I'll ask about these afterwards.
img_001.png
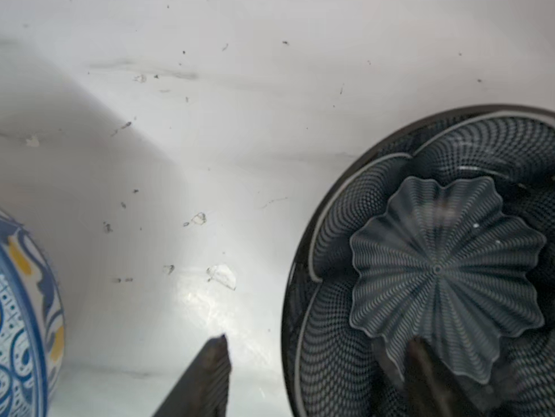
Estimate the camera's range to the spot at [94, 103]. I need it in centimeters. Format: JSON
{"answer_cm": 15.9}
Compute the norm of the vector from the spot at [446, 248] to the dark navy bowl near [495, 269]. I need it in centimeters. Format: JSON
{"answer_cm": 2.0}
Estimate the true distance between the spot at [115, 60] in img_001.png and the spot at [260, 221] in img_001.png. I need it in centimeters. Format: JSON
{"answer_cm": 8.5}
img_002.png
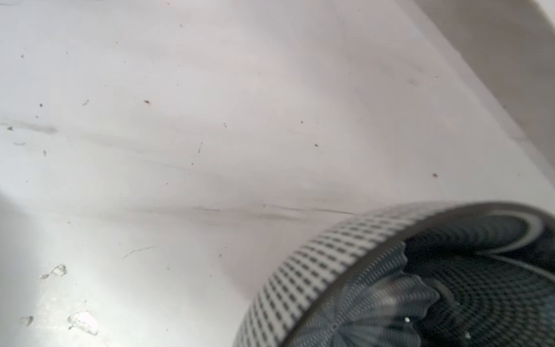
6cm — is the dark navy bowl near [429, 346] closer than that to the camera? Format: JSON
{"answer": false}
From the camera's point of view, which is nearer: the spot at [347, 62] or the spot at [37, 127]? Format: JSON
{"answer": "spot at [37, 127]"}
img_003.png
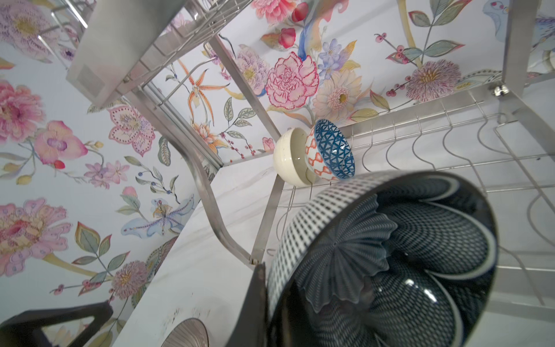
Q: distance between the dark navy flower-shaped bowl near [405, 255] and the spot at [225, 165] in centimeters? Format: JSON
{"answer_cm": 77.5}
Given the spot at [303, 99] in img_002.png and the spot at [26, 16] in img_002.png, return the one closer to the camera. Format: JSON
{"answer": "spot at [26, 16] in img_002.png"}
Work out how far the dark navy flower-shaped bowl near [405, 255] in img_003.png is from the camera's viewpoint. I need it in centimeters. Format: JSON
{"answer_cm": 11.8}
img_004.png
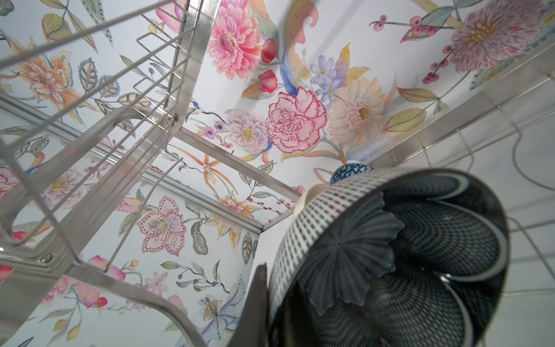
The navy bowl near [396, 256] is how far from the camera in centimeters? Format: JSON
{"answer_cm": 12.6}
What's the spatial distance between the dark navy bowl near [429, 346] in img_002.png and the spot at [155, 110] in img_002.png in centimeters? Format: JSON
{"answer_cm": 13.9}
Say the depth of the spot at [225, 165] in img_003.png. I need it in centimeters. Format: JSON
{"answer_cm": 84.2}
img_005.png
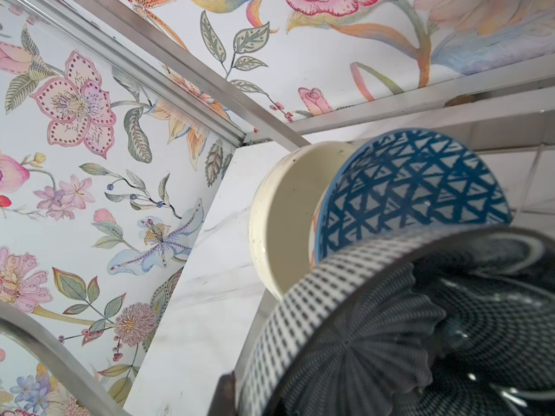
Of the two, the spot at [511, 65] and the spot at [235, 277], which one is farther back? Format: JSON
{"answer": "spot at [235, 277]"}
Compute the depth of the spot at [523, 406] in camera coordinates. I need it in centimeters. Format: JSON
{"answer_cm": 11.5}
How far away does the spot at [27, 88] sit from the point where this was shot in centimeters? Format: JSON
{"answer_cm": 50.3}
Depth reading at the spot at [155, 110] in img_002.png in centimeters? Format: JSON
{"answer_cm": 13.5}
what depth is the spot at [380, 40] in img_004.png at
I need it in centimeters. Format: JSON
{"answer_cm": 30.1}
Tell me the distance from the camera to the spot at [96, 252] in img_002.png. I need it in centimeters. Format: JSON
{"answer_cm": 12.8}
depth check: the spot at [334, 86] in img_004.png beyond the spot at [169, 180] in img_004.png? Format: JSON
{"answer": false}
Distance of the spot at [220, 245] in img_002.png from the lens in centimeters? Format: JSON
{"answer_cm": 14.8}
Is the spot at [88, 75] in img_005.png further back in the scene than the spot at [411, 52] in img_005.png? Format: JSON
{"answer": true}
